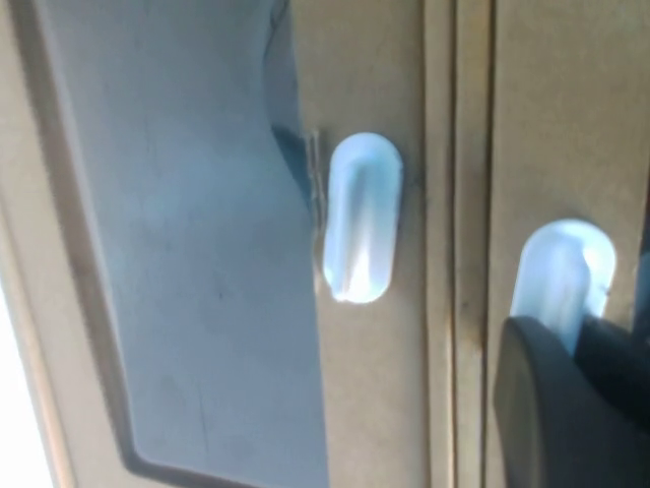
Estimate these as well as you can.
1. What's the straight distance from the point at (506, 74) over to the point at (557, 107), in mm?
11
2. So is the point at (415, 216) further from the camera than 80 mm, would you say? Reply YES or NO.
YES
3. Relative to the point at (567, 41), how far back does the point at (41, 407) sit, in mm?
99
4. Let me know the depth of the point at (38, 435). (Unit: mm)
207
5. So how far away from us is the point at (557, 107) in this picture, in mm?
110
